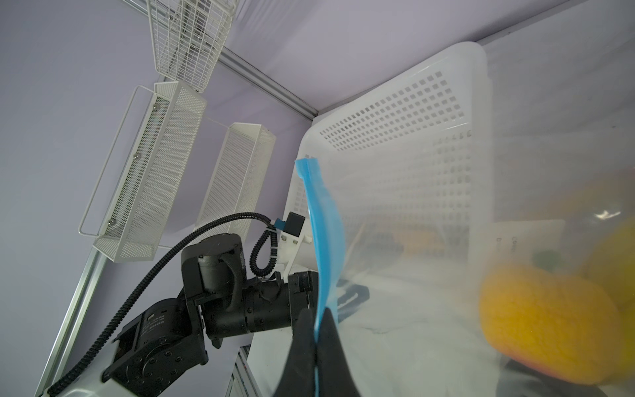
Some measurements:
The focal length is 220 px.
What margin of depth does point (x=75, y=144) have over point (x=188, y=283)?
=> 21.1 cm
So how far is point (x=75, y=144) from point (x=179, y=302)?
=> 43.3 cm
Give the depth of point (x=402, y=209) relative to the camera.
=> 36.3 cm
